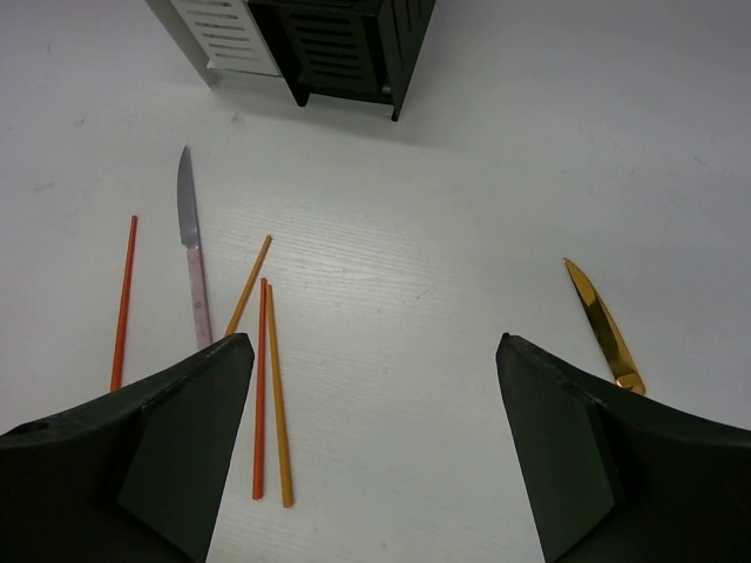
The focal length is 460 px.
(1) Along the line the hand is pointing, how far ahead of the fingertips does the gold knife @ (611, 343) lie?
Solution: 4.6 inches
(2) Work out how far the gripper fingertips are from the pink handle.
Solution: 12.4 inches
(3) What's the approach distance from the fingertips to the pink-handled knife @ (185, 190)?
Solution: 11.6 inches
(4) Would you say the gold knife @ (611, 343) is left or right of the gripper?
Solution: right
